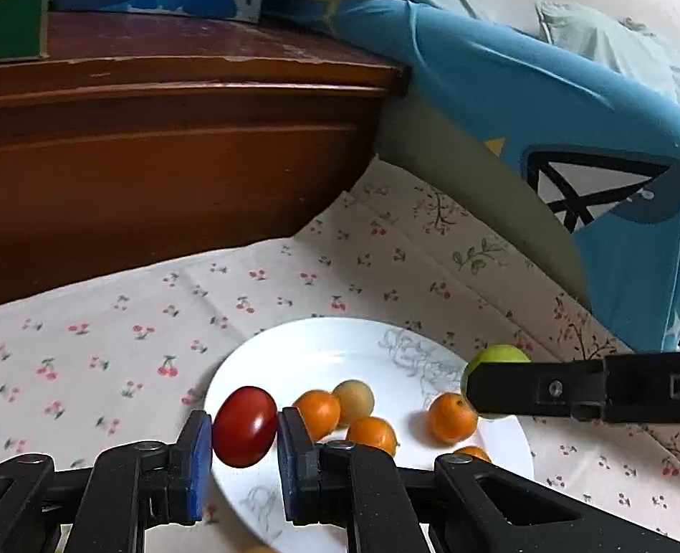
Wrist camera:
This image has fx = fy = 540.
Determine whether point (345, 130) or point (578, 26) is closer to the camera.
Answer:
point (345, 130)
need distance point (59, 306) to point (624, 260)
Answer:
0.391 m
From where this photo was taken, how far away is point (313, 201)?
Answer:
0.500 m
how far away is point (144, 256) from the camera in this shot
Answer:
0.426 m
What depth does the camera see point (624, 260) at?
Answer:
0.328 m
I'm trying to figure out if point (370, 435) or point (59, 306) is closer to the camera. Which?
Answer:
point (370, 435)
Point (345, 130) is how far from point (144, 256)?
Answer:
0.210 m
